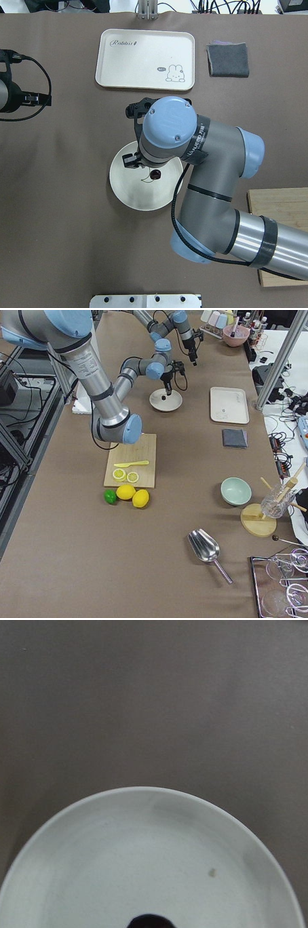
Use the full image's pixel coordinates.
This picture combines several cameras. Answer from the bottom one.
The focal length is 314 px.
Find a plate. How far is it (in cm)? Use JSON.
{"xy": [109, 878], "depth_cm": 23.2}
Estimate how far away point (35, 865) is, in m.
0.224
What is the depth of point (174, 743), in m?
0.245
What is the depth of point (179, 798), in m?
0.215
